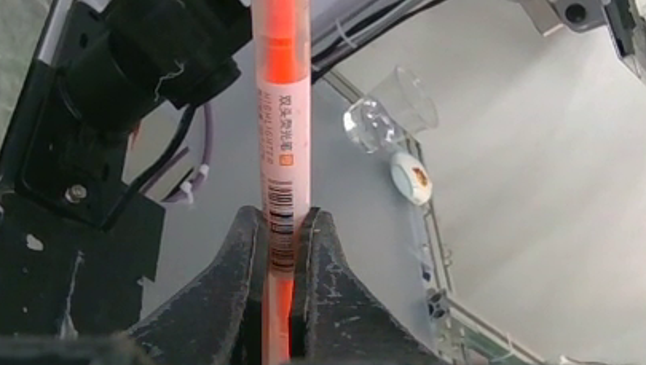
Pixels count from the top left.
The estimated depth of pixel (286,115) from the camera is 12.1cm.
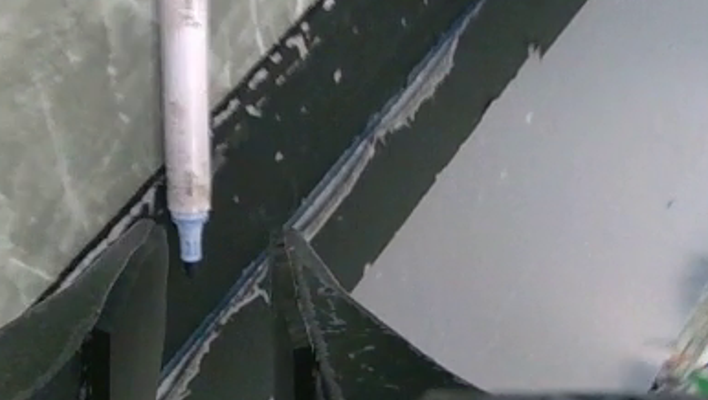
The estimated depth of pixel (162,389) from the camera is 29.2cm.
